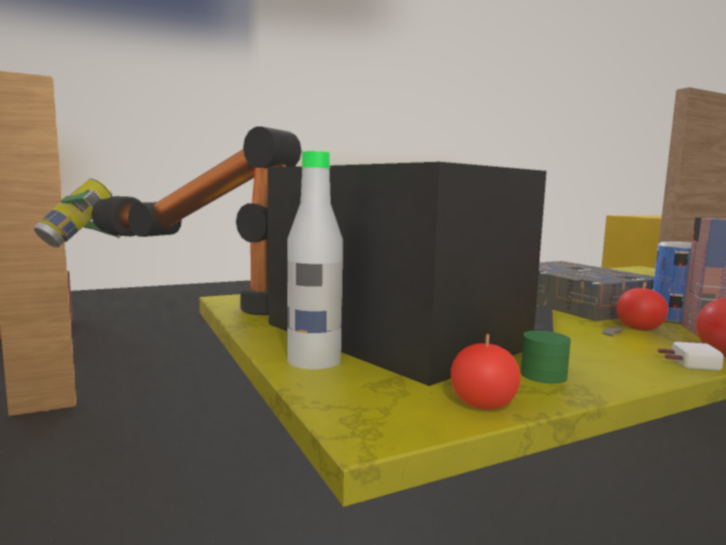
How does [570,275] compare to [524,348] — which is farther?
[570,275]

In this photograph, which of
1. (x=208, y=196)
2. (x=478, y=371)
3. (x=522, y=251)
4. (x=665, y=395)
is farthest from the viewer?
(x=208, y=196)

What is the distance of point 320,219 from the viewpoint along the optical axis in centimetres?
53.3

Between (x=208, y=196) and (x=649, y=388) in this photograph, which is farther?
(x=208, y=196)

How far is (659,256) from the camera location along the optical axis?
794 millimetres

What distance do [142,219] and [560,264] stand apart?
77.0 cm

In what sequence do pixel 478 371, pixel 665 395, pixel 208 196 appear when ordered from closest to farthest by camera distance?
pixel 478 371, pixel 665 395, pixel 208 196

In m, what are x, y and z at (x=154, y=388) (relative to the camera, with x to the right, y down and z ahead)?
(-0.943, 0.524, 2.298)

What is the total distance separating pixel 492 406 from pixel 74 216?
0.900 metres

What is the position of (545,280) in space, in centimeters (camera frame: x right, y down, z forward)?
(31.3, 1.3, 86.9)

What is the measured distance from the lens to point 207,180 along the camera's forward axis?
0.797 metres

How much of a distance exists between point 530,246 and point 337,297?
240 mm

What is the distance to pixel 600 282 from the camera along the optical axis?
0.788 metres

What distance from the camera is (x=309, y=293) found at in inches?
21.09

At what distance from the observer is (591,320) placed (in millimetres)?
792

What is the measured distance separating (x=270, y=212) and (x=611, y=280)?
0.547m

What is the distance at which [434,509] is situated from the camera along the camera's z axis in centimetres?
146.7

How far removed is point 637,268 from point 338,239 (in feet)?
3.732

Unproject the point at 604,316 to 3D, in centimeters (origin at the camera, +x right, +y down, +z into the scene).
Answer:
(37.7, 6.9, 79.2)

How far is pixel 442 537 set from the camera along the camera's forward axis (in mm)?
1348

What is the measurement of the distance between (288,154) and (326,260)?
0.923 feet

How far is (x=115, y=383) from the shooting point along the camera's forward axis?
2.340 metres
